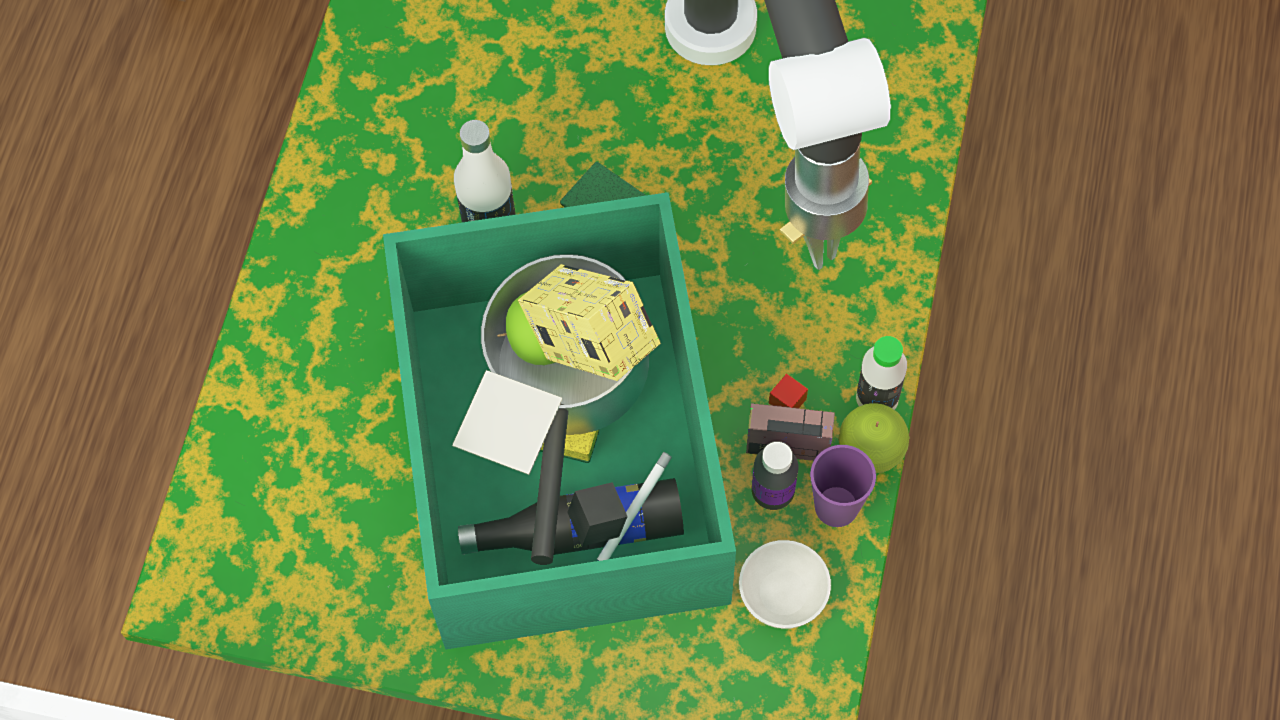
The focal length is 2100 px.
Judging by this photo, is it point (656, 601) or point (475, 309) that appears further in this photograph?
point (475, 309)

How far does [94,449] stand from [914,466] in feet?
4.101

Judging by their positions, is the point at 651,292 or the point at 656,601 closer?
the point at 656,601

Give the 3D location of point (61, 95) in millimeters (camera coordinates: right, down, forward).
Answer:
(-955, -437, 3474)

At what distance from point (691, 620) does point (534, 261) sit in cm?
40.8

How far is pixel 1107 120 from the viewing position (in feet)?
11.248

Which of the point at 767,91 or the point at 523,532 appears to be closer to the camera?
the point at 523,532

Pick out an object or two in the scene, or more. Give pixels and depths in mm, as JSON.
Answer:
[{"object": "bottle", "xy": [774, 476], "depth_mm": 2160}]

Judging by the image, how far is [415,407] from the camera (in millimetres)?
2101

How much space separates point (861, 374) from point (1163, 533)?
1.096 meters

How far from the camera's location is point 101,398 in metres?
3.250

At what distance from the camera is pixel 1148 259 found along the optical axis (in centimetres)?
332.4

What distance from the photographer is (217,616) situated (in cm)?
219.2

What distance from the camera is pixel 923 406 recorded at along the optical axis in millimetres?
3226

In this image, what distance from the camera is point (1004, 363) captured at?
3.254 meters

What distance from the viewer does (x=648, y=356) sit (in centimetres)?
224.4

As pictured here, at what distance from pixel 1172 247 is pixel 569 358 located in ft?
4.935

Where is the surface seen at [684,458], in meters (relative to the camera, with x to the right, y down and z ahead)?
(0.048, 0.106, 2.254)
